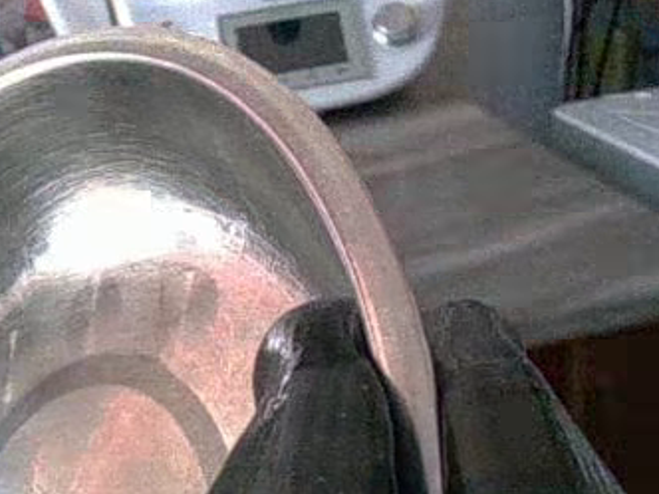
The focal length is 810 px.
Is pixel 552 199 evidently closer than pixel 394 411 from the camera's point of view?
No

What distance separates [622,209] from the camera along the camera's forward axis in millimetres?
407

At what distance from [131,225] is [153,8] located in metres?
0.595

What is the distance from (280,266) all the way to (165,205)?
0.031 m

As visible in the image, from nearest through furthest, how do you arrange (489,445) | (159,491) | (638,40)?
(489,445) < (159,491) < (638,40)

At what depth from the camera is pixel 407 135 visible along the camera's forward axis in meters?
0.607

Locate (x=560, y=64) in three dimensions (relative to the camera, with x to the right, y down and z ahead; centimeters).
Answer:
(27.9, -21.9, 98.1)

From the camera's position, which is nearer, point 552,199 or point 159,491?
point 159,491

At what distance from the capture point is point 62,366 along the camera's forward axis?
163 millimetres

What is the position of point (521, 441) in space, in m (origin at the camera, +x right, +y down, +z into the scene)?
(0.016, 0.017, 0.068)

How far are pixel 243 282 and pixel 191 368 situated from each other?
19 millimetres

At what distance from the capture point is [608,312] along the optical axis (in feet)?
1.075

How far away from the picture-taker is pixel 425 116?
654 millimetres

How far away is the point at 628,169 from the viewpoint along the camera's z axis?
0.537 m

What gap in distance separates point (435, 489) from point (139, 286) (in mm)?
95

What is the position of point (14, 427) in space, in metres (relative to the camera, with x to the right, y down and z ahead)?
(-0.065, 0.037, 0.165)

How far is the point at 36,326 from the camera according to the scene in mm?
168

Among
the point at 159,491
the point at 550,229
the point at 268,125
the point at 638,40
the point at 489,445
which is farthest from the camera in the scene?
the point at 638,40

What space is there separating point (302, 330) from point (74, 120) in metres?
0.078

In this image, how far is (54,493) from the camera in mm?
153

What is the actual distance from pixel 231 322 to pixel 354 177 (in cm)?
5.1

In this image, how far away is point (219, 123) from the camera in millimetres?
120

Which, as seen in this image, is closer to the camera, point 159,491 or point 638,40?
point 159,491
